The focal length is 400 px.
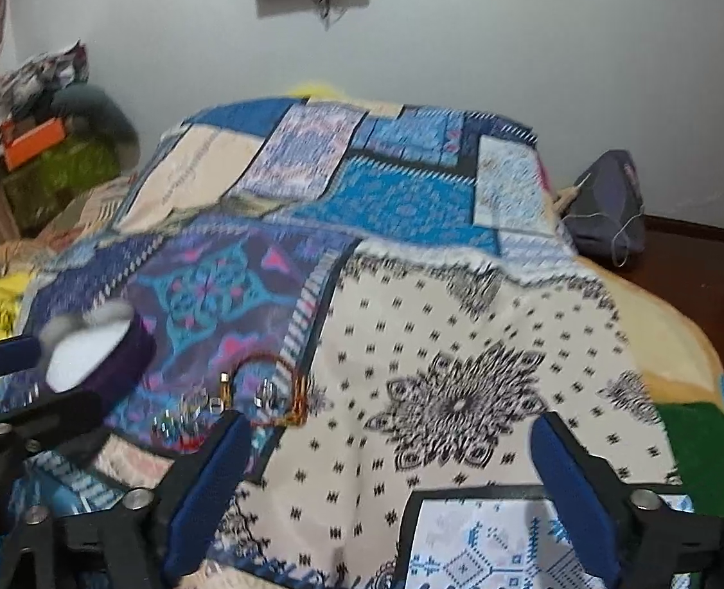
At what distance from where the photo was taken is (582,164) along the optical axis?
1362 mm

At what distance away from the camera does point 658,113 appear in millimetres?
1129

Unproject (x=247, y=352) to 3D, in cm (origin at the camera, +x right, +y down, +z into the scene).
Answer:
(-8.3, 4.1, 27.6)

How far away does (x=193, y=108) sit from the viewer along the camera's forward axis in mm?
1454

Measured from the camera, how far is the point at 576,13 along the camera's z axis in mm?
993

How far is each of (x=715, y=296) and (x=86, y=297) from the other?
72.63 inches

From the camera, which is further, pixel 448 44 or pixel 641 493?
pixel 448 44

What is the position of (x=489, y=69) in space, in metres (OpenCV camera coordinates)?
(0.443, -0.816, 1.215)

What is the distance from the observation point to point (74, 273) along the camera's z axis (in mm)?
390

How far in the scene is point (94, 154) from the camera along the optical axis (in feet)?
4.658

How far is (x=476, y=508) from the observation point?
0.468 ft

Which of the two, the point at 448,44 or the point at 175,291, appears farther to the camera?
the point at 448,44

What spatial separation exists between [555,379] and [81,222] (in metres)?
1.235

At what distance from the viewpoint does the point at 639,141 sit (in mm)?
1230

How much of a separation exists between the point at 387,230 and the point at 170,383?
317 mm

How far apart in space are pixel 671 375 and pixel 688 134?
1.659m

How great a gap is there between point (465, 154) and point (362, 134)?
19.2cm

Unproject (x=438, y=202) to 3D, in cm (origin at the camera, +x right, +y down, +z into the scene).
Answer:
(11.3, -13.8, 58.0)

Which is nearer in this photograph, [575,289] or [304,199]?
[575,289]

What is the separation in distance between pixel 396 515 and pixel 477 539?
0.129 ft

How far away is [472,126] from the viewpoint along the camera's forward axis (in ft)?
2.274

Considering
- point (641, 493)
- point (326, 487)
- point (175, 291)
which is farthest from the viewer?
point (175, 291)

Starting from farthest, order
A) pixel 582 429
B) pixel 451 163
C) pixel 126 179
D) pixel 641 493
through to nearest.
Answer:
pixel 126 179
pixel 451 163
pixel 582 429
pixel 641 493
